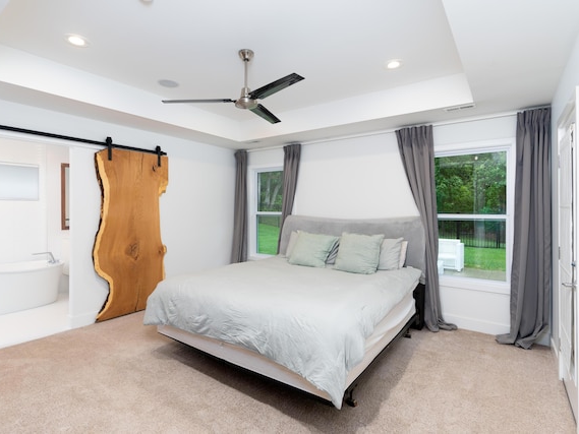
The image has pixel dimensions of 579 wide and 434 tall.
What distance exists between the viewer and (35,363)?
2.73 metres

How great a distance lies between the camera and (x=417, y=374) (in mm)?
2654

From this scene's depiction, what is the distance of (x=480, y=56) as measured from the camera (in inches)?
88.9

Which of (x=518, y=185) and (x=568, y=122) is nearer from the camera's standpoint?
(x=568, y=122)

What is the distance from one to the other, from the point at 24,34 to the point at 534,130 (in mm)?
4567

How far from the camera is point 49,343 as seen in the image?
10.3ft

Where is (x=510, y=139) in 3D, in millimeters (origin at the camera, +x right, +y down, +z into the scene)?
(2334, -819, 3448)

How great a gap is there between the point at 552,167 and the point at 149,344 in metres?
4.28

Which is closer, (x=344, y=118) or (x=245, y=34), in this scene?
(x=245, y=34)

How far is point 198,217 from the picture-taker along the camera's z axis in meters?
5.05

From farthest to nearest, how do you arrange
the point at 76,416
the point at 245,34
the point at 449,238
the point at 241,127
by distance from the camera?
1. the point at 241,127
2. the point at 449,238
3. the point at 245,34
4. the point at 76,416

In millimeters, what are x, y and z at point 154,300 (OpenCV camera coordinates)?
(-1246, 766, 2909)

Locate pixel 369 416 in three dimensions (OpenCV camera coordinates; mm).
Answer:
(524, 1306, 2109)

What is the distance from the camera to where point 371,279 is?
3.01 metres

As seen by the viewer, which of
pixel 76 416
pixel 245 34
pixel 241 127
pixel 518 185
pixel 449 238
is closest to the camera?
pixel 76 416

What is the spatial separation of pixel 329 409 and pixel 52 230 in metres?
4.96

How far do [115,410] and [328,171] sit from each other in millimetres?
3673

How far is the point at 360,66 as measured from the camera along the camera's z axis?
306cm

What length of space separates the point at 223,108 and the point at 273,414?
3583 millimetres

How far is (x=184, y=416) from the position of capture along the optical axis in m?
2.08

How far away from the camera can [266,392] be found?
2377 mm

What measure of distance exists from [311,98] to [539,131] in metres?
2.37

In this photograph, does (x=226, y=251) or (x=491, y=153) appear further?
(x=226, y=251)
